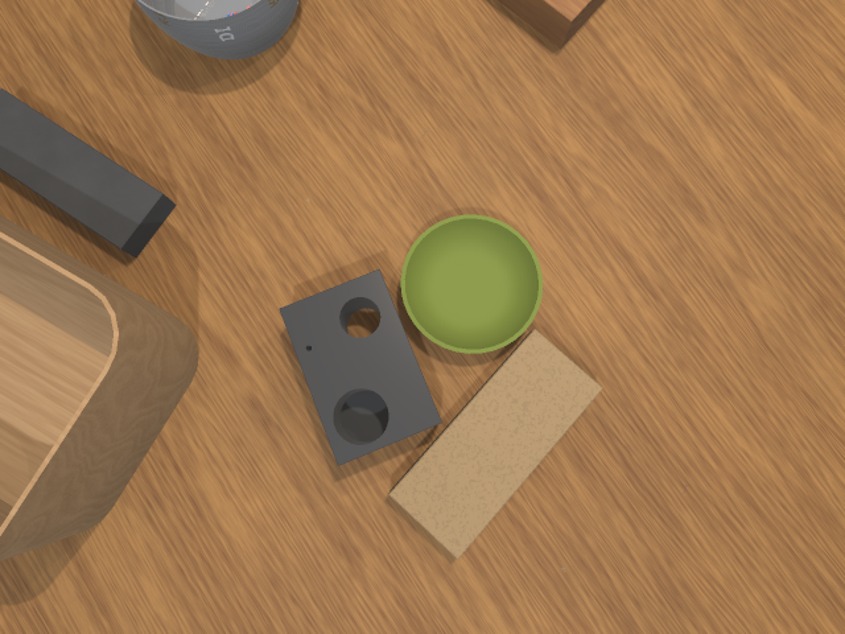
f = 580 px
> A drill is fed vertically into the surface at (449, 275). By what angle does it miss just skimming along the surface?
90°.
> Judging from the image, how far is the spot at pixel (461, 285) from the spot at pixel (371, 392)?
10.4 centimeters.
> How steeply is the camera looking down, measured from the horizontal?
81°.
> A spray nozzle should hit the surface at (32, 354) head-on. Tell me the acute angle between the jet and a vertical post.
0°.
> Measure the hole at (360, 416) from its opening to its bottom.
3.7 centimeters.
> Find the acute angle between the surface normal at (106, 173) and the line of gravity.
0°.
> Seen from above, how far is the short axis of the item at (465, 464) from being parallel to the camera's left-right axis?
40°.
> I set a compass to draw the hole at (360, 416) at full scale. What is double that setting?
3.7 centimeters.
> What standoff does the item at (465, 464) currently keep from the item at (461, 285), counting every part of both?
0.5 centimeters.
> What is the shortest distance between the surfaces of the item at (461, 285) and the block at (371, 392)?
0.7 centimeters.
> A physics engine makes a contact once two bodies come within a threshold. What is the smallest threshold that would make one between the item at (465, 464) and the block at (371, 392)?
0.6 centimeters.
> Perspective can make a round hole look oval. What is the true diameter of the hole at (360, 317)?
2.8 centimeters.
